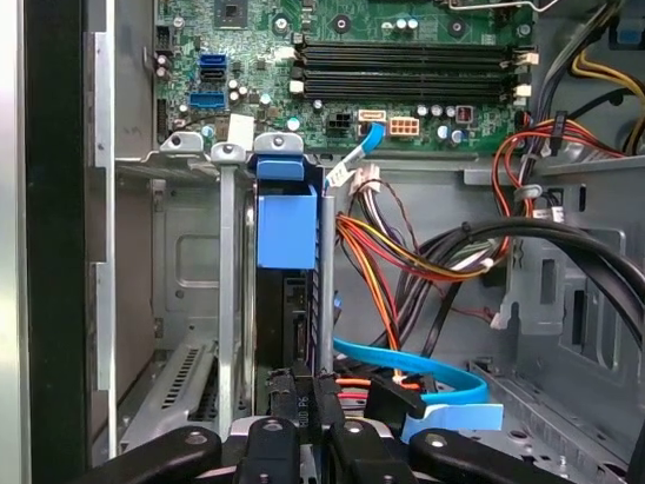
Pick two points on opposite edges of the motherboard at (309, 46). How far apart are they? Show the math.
True size ≈ 23.7 cm
Edge pixels: (154, 46), (531, 46)
Apparent size = 531 - 154 = 377 px
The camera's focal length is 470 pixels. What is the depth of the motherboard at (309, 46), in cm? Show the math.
Depth = focal length × true size / apparent size = 470 × 23.7 / 377 = 29.5 cm
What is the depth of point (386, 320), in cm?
25.6
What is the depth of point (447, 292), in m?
0.321
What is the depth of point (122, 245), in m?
0.249
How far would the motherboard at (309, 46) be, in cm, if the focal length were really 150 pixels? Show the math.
Depth = focal length × true size / apparent size = 150 × 23.7 / 377 = 9.4 cm
